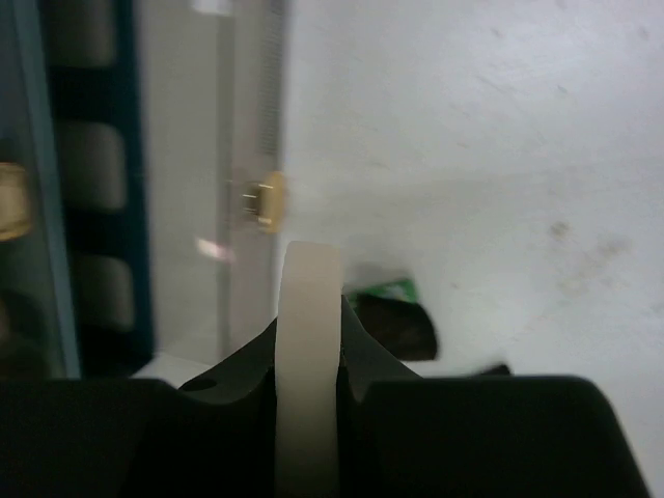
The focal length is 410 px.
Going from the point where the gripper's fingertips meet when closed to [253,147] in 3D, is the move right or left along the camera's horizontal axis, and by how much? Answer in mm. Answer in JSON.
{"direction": "left", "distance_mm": 51}

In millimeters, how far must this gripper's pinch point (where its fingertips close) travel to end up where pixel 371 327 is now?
137

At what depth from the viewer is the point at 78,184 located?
33.1 centimetres

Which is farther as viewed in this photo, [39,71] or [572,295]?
[572,295]

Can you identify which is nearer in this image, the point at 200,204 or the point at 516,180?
the point at 516,180

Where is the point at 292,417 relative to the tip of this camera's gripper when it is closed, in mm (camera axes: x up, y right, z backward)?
(-15, -4, 64)

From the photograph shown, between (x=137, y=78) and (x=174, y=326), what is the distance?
0.20 metres

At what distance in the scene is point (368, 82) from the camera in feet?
0.84

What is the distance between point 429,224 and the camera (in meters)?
0.27

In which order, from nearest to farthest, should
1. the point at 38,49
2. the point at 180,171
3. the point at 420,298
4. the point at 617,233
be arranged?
the point at 38,49, the point at 617,233, the point at 420,298, the point at 180,171

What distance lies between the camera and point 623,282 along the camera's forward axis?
0.24 meters

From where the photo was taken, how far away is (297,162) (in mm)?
282

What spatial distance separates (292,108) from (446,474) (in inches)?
10.63

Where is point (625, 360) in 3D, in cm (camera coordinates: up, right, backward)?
(-6.9, 18.4, -25.7)

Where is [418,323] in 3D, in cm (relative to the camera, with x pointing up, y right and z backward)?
(-4.8, 5.8, -28.0)

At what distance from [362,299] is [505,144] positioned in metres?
0.13

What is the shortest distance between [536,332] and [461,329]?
0.157 feet

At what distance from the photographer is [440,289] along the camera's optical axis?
27.8 cm

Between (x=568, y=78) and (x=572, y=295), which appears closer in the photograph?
(x=568, y=78)

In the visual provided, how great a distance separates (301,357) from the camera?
3.76 inches

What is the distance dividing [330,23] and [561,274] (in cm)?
21.2

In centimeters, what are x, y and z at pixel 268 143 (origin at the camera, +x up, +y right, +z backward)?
(7.5, -4.5, -28.3)

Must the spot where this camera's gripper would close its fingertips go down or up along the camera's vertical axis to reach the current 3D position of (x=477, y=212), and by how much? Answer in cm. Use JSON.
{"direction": "up", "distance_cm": 4.4}

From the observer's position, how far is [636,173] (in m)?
0.23

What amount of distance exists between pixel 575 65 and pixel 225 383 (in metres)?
0.25

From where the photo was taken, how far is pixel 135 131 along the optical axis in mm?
306

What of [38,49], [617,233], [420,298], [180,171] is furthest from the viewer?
[180,171]
